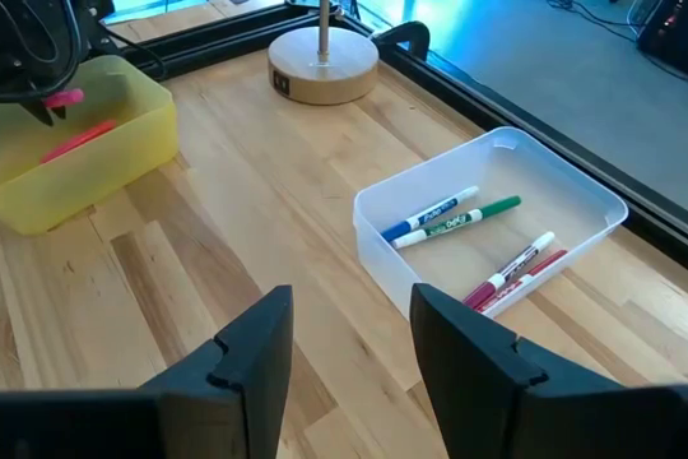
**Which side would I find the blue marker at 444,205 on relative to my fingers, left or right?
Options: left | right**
right

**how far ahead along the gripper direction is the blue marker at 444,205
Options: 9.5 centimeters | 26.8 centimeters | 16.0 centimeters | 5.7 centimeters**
26.8 centimeters

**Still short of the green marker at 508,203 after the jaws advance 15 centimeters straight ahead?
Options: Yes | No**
Yes

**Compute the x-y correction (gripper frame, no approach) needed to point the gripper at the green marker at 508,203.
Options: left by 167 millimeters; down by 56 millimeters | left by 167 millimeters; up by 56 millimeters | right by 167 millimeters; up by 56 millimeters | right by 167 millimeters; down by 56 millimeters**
right by 167 millimeters; down by 56 millimeters

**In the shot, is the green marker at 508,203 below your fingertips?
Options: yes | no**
no

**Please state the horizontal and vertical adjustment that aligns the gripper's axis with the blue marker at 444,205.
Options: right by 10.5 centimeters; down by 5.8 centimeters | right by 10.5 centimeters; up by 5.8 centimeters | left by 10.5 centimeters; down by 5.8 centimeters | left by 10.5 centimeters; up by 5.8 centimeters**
right by 10.5 centimeters; down by 5.8 centimeters

